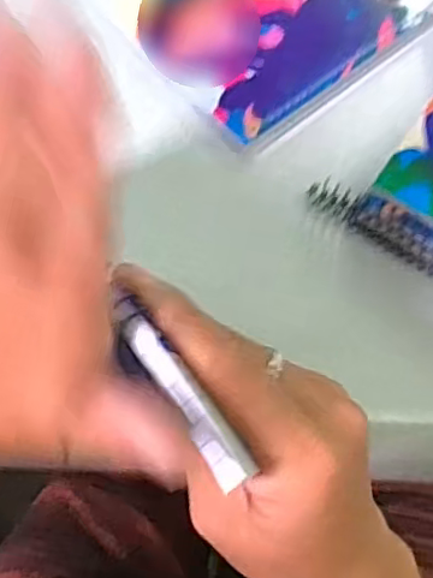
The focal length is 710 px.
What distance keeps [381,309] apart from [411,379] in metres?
0.039

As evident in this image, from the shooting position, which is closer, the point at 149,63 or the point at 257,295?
the point at 257,295

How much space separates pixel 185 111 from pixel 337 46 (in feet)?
0.334

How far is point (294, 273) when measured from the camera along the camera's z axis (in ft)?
1.245

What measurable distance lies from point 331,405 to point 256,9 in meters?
0.298

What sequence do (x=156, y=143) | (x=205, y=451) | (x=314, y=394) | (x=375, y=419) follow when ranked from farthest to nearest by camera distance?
(x=156, y=143) > (x=375, y=419) > (x=314, y=394) > (x=205, y=451)

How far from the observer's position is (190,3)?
0.437m

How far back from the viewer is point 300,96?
40.9cm

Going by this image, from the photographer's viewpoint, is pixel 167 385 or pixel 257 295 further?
pixel 257 295

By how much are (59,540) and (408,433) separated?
0.251 m

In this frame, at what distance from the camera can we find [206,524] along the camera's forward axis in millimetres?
238

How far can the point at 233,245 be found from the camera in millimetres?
382

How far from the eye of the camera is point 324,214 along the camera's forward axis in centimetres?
39.3

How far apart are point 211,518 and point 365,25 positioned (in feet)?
1.044

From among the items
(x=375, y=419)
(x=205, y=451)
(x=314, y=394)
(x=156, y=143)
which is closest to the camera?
(x=205, y=451)

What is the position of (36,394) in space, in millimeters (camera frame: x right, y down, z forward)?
(-53, 31, 212)

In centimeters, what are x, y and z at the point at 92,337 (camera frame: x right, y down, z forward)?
(-3.5, 1.4, 20.2)

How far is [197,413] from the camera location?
20.4 centimetres

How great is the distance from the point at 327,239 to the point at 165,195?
92 millimetres

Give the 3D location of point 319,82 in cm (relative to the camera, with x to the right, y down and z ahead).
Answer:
(6.1, -12.2, 41.4)

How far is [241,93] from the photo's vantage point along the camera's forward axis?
0.410 meters

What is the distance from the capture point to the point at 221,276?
374mm

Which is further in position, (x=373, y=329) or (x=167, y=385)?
(x=373, y=329)
